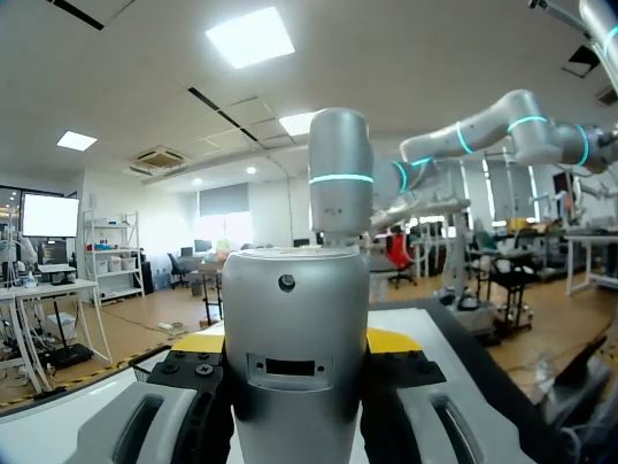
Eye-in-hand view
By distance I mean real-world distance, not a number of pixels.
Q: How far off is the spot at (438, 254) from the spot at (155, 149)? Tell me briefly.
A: roughly 5.48 m
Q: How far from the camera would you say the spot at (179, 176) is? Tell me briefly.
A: Approximately 4.46 m.
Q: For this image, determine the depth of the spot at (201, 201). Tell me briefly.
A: 5.28 m, roughly.
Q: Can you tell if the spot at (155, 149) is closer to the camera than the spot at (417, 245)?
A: Yes
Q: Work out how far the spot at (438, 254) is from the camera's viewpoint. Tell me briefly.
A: The depth is 4.28 m.
